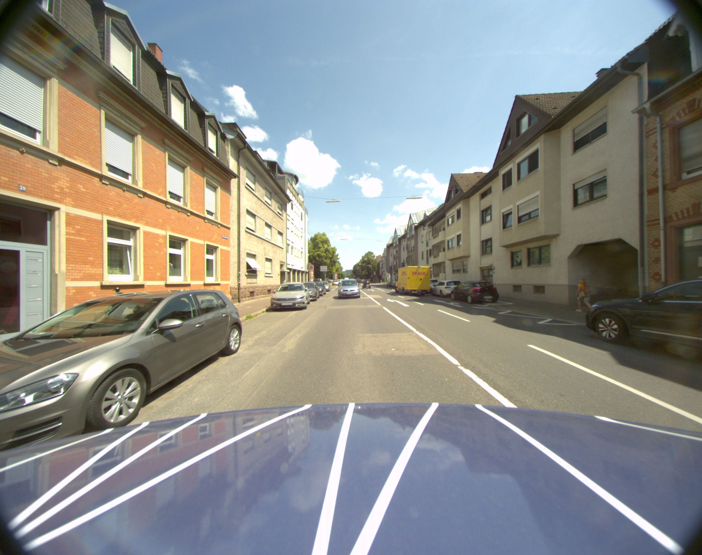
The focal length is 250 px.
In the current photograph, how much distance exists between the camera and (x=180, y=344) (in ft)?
12.1

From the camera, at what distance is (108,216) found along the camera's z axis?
7.57m

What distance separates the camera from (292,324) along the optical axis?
933cm

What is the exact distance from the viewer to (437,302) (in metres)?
18.8

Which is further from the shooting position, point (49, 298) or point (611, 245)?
point (611, 245)

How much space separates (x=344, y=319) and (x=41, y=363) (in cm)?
805

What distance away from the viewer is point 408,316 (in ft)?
37.7

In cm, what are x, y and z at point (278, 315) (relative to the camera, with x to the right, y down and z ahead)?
(-355, 172, 1191)

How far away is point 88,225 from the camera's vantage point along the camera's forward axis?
275 inches

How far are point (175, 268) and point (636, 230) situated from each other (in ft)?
62.3

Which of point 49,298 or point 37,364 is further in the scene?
point 49,298

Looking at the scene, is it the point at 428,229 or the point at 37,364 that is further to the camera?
the point at 428,229

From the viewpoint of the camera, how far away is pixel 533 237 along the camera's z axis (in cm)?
1454

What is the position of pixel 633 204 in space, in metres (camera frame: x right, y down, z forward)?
(11.07, -2.99, 9.73)

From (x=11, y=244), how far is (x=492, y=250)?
24880 millimetres

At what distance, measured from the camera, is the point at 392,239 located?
69.8 meters

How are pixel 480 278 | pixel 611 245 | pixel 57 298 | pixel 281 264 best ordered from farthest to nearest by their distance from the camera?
pixel 281 264 > pixel 480 278 > pixel 611 245 > pixel 57 298

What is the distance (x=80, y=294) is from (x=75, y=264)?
0.82 metres

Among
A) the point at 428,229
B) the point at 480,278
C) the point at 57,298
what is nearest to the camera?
the point at 57,298

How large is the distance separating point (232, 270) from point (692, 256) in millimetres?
19573

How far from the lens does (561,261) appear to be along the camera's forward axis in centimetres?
1324

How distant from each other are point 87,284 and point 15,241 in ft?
5.63

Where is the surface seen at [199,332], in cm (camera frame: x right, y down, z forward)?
(-253, 87, 407)
